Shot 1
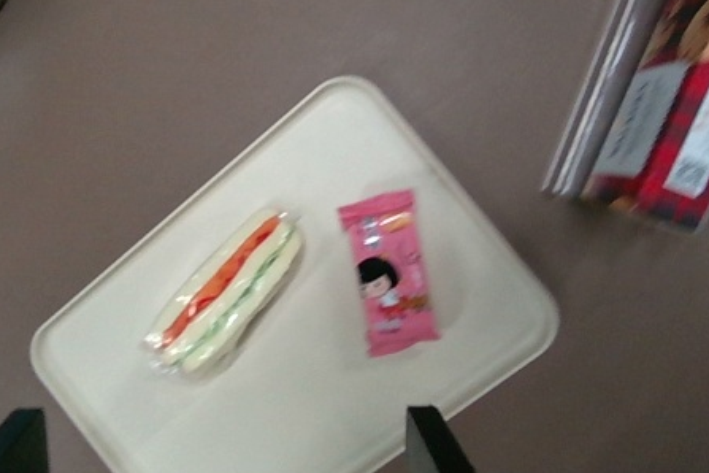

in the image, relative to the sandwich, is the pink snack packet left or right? right
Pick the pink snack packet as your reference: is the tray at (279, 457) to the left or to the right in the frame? left
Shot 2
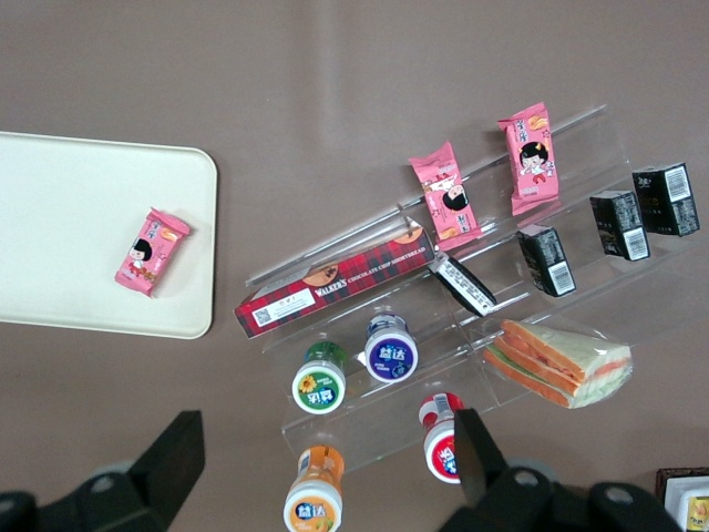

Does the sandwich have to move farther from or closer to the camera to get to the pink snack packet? farther
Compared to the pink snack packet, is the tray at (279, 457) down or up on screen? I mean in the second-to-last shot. down
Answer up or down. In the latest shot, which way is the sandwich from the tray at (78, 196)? down
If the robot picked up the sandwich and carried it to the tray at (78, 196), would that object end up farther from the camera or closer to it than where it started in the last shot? farther
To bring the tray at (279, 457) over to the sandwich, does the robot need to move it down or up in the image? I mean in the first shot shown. up
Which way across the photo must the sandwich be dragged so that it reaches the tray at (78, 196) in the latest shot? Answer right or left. left
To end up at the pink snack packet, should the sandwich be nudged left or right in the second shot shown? left
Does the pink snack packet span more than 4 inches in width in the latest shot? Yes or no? no
